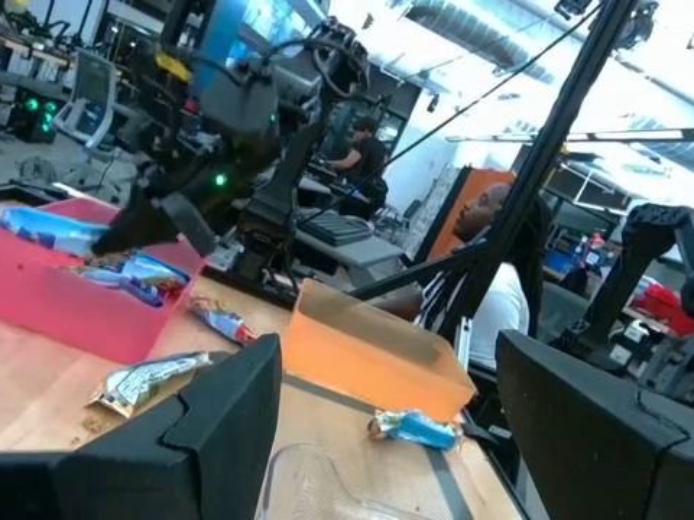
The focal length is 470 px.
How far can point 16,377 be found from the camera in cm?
35.4

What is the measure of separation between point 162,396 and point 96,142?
11.578ft

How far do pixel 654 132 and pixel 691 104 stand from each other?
0.368 m

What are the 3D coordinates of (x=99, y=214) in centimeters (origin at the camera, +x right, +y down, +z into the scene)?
(-33.8, -6.2, 63.1)

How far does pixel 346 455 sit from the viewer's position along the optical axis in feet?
1.484

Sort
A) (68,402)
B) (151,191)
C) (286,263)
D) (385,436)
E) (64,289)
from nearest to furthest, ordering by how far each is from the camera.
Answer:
(68,402) → (64,289) → (151,191) → (385,436) → (286,263)

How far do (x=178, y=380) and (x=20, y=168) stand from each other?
3.802m

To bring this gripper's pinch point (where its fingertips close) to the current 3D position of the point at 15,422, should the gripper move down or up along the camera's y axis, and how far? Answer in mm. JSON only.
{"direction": "down", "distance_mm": 92}

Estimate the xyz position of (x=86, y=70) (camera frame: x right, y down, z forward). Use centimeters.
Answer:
(-184.0, -134.0, 326.1)

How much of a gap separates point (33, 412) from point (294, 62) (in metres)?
0.429

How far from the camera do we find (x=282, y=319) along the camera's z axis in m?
0.716

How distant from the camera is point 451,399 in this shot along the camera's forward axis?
1.930ft

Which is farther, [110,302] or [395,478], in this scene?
[395,478]

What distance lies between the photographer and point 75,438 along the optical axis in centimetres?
32.6

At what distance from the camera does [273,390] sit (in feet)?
0.312

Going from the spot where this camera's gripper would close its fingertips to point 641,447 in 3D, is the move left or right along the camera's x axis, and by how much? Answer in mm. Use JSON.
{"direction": "right", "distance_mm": 30}

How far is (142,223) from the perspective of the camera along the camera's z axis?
44.5cm

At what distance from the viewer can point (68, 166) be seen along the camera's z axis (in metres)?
3.557

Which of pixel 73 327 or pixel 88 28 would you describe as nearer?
pixel 73 327

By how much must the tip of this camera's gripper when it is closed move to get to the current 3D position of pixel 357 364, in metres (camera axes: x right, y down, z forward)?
(0.004, 0.109, 0.467)

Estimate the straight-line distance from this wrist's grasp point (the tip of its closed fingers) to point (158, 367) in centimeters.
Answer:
36.1

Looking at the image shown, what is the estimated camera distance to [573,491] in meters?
0.076

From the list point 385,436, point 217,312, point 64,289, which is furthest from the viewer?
point 217,312

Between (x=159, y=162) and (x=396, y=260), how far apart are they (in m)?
1.007

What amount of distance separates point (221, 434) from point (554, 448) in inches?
2.21

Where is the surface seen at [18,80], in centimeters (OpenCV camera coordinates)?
(-262.7, -143.7, 368.1)

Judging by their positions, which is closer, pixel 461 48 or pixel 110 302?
pixel 110 302
